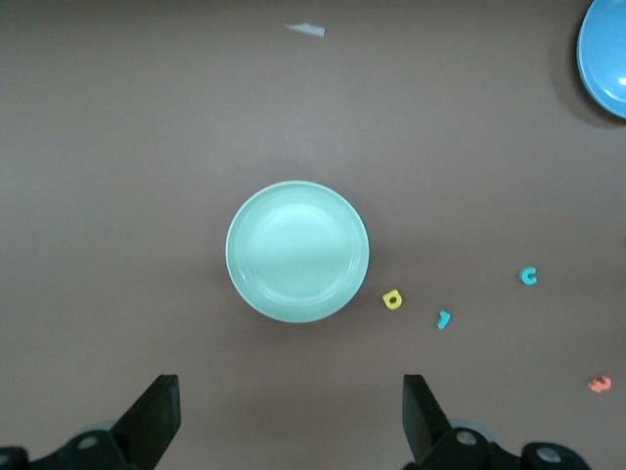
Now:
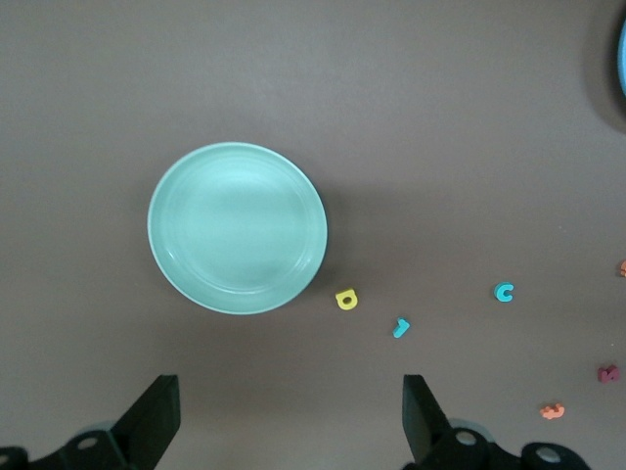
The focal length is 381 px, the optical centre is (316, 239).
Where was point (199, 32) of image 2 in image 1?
[250, 105]
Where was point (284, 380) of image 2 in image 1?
[348, 380]
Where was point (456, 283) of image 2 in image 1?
[484, 273]
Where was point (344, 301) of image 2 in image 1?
[391, 301]
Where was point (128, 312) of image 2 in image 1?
[212, 334]
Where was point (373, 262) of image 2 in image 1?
[409, 265]
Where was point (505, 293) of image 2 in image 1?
[529, 276]
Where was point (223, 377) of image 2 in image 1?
[296, 383]
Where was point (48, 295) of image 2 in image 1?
[148, 326]
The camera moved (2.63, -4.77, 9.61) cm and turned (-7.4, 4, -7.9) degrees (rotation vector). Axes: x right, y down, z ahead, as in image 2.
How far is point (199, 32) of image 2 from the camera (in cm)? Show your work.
In image 1: (250, 105)
Lens distortion: small
With the camera's turn undone = (250, 105) rotated by (7.4, -4, 7.9) degrees = (242, 34)
Parallax in x = 242 - 199 = 43 px
Pixels from centre = 242 - 316 = -74 px
Depth = (focal length · move right - pixels from centre · move ahead) / parallax = (381 · 2.63 - (-74) · 9.61) / 43 = (1002.03 - (-711.14)) / 43 = 1713.17 / 43 = 39.8 cm
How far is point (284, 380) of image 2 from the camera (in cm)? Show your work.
In image 1: (348, 380)
Lens distortion: small
With the camera's turn undone = (348, 380) rotated by (7.4, -4, 7.9) degrees = (305, 327)
Parallax in y = 327 - 380 = -53 px
Pixels from centre = 327 - 239 = 88 px
Depth = (focal length · move down - pixels from centre · move ahead) / parallax = (381 · (-4.77) - 88 · 9.61) / (-53) = (-1817.37 - 845.68) / (-53) = -2663.05 / (-53) = 50.2 cm
